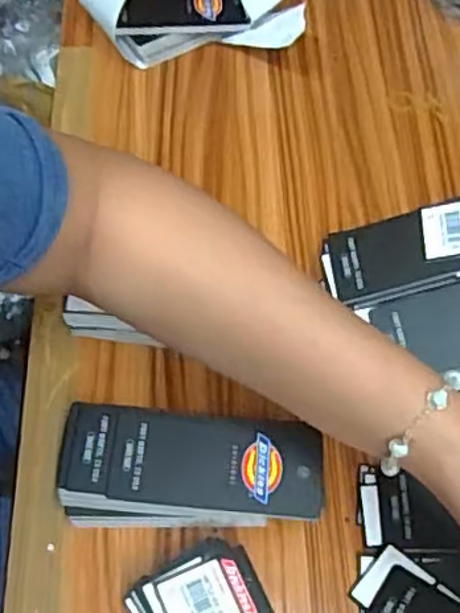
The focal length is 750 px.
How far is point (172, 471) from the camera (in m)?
0.383
